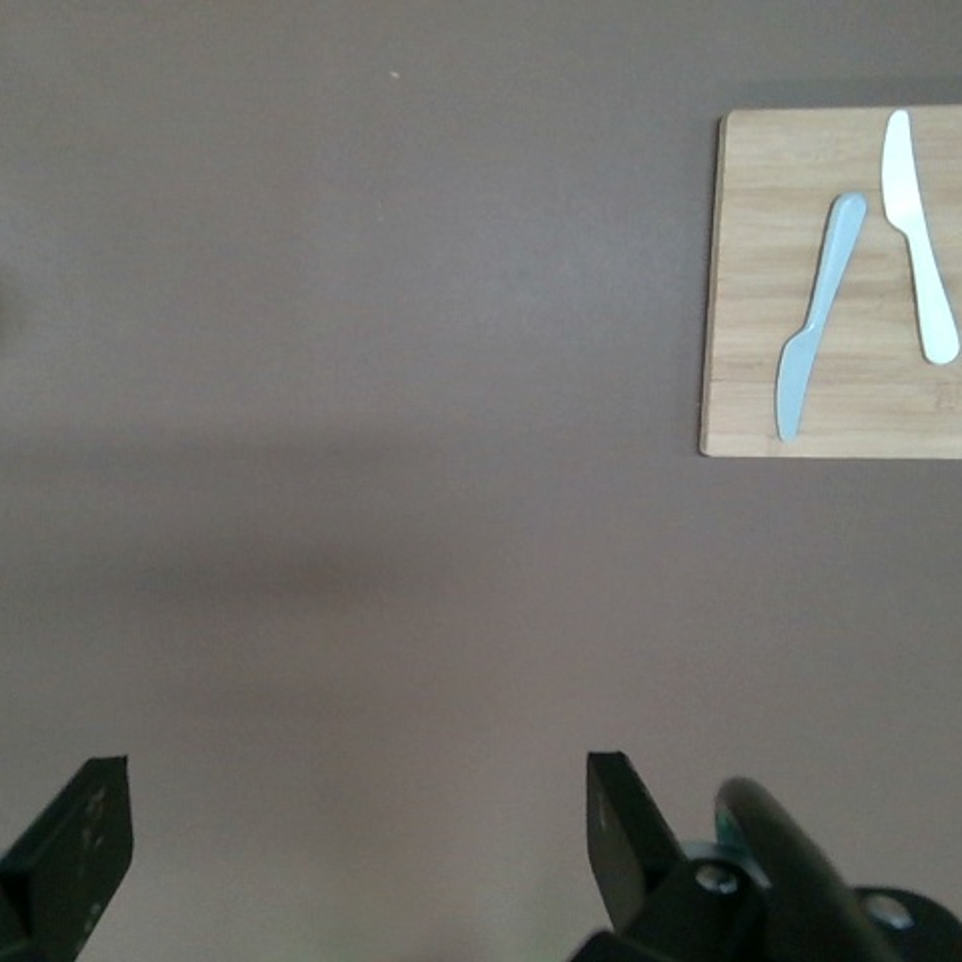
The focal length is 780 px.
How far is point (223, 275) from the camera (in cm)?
57.8
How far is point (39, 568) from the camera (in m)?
0.628
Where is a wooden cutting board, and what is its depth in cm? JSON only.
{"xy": [878, 401], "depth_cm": 55.6}
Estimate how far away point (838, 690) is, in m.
0.610
